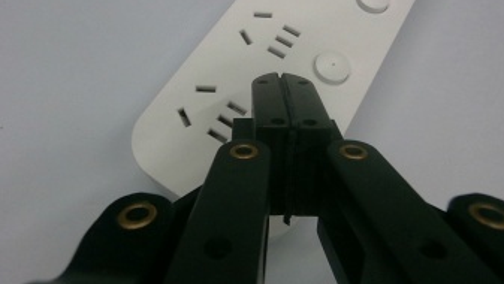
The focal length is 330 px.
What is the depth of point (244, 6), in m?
0.144
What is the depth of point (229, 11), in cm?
14.3
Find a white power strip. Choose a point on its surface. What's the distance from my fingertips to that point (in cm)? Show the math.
Where the fingertips would meet: at (271, 102), depth ≈ 10.8 cm
White power strip: at (311, 23), depth ≈ 14.2 cm
Forward = object depth − fingertip depth = 14.2 − 10.8 = 3.4 cm
Right of the fingertips ≈ 1.9 cm
Down from the fingertips ≈ -3.6 cm
Straight-line distance = √(forward² + right² + down²) = √(3.4² + 1.9² + (-3.6)²) = 5.3 cm
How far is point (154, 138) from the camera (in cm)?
11.9
